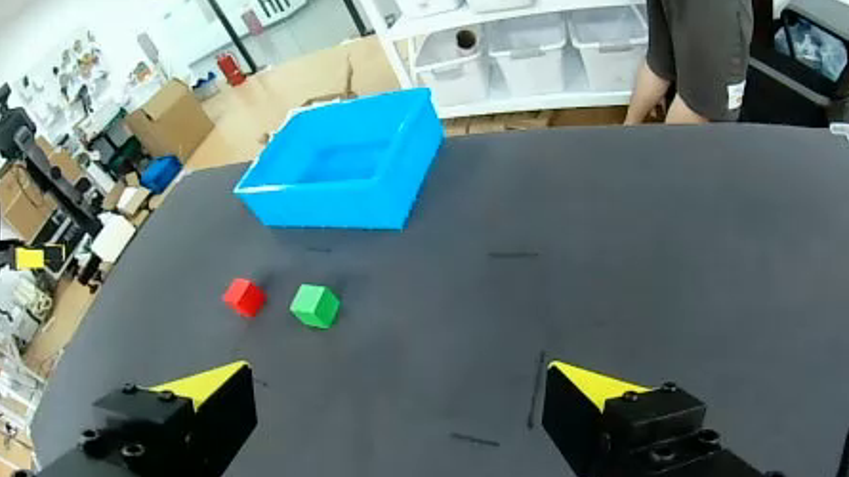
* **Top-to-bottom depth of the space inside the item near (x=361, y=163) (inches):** 2.7 inches
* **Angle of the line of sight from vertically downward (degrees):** 46 degrees
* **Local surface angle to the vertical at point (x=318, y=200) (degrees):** 4 degrees
